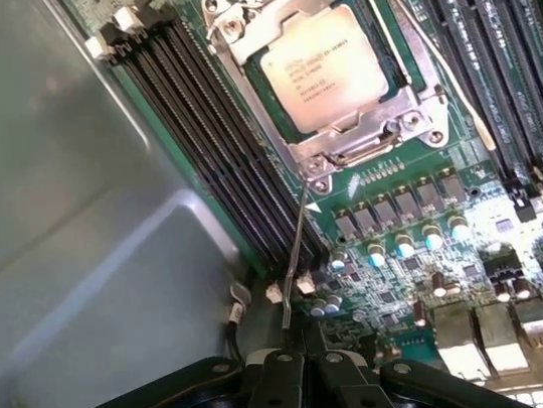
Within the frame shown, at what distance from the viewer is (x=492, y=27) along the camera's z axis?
0.143 metres

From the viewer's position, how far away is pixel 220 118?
0.191 m

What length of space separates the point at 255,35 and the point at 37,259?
11.7 cm

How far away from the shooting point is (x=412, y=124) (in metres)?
0.164

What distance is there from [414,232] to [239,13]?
12.9cm

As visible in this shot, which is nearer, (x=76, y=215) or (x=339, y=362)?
(x=339, y=362)

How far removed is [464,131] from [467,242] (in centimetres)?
5.7

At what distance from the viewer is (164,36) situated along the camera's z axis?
174 mm

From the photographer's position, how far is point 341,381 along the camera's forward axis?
3.70 inches

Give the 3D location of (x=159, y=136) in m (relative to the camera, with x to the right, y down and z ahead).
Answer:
(-0.058, -0.035, 0.206)

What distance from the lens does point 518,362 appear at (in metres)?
0.184

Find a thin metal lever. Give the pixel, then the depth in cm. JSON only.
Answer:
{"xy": [295, 266], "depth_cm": 21.4}

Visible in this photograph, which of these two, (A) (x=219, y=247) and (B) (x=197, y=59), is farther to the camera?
(A) (x=219, y=247)

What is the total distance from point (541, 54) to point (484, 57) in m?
0.019

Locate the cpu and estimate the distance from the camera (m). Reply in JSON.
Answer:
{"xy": [324, 68], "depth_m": 0.161}

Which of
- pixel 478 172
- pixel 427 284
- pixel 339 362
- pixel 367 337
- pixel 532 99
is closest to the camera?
pixel 339 362

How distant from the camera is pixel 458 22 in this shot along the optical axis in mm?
145

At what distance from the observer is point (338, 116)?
169 mm

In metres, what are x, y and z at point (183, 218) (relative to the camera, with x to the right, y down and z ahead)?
(-0.046, 0.007, 0.208)
